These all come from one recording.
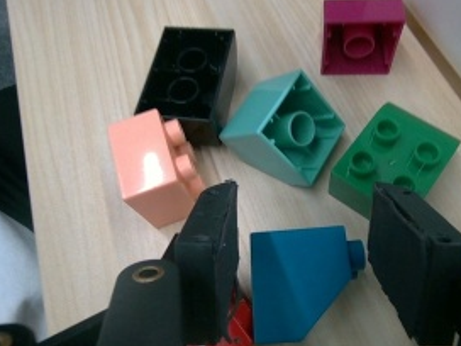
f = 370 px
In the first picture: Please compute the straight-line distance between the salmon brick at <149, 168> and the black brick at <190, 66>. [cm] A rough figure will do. 6 cm
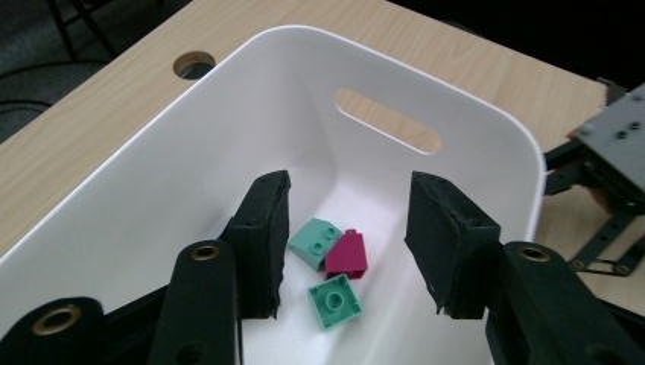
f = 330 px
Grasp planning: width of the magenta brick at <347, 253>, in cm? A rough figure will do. 3 cm
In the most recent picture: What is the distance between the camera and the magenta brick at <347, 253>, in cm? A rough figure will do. 25 cm
